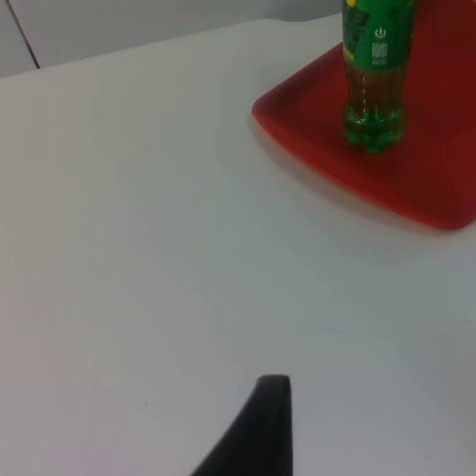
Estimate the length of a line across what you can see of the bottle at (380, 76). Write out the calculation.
Real size ≈ 4.9 cm
Edge pixels: (347, 76), (405, 76)
Size in pixels = 405 - 347 = 58 px
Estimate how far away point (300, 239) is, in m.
0.519
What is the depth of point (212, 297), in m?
0.485
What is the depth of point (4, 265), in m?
0.517
